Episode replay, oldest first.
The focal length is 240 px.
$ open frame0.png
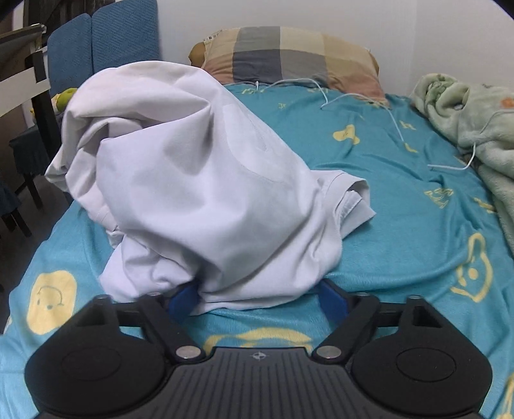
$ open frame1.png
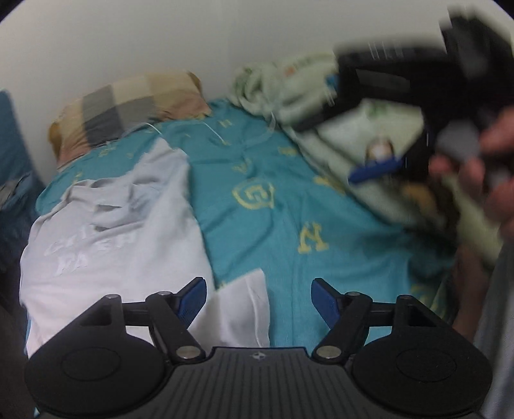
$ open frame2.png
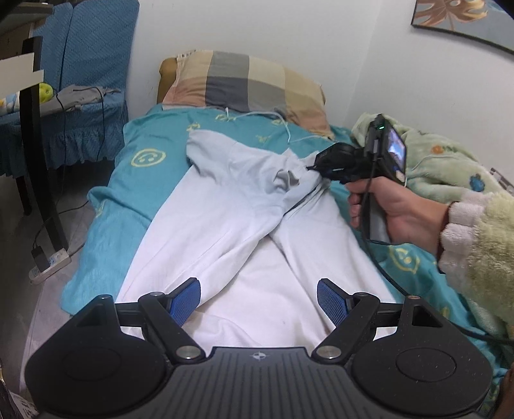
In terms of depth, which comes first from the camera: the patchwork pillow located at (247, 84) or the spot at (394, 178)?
Between the patchwork pillow located at (247, 84) and the spot at (394, 178), the one more in the foreground is the spot at (394, 178).
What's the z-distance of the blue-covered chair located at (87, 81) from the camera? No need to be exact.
From the lens, the blue-covered chair located at (87, 81) is about 79 cm away.
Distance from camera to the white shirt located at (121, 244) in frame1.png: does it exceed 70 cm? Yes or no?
no
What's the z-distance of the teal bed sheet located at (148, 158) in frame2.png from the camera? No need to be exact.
The distance from the camera to the teal bed sheet located at (148, 158) in frame2.png is 46 cm.
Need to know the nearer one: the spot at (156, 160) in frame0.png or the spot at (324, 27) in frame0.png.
The nearer to the camera, of the spot at (156, 160) in frame0.png and the spot at (324, 27) in frame0.png, is the spot at (156, 160) in frame0.png.
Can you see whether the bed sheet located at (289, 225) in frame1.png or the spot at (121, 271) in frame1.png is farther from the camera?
Comparing how far the bed sheet located at (289, 225) in frame1.png and the spot at (121, 271) in frame1.png are from the camera, the farther is the bed sheet located at (289, 225) in frame1.png.
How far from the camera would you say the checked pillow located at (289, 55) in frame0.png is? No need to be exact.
The checked pillow located at (289, 55) in frame0.png is at a depth of 74 cm.
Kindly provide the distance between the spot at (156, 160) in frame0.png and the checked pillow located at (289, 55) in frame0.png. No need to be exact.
The direct distance between the spot at (156, 160) in frame0.png and the checked pillow located at (289, 55) in frame0.png works out to 88 cm.
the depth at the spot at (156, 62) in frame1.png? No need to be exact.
The spot at (156, 62) in frame1.png sits 103 cm from the camera.
